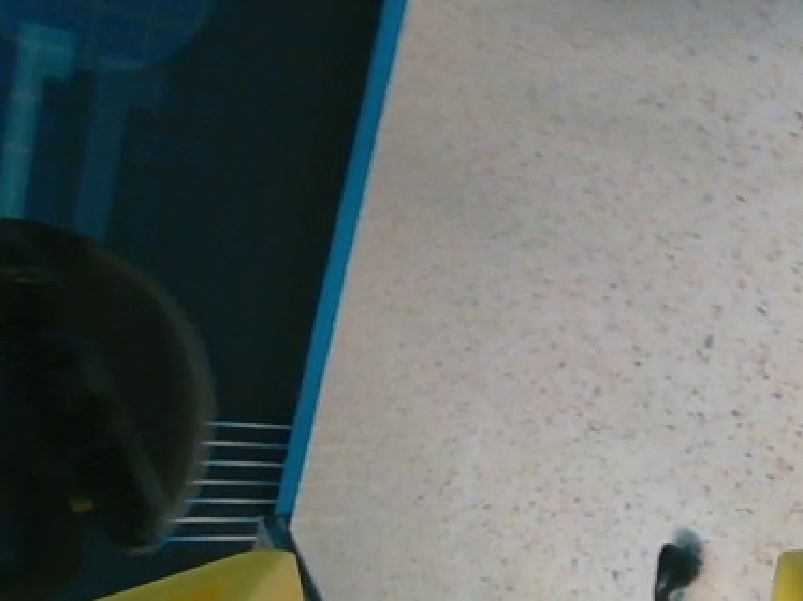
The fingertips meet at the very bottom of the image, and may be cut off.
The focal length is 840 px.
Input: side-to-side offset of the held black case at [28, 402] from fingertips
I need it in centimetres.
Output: 6.4 centimeters left
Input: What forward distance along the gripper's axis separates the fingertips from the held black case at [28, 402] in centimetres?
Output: 1.9 centimeters
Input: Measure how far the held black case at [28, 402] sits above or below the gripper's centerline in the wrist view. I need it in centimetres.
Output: 1.1 centimeters up
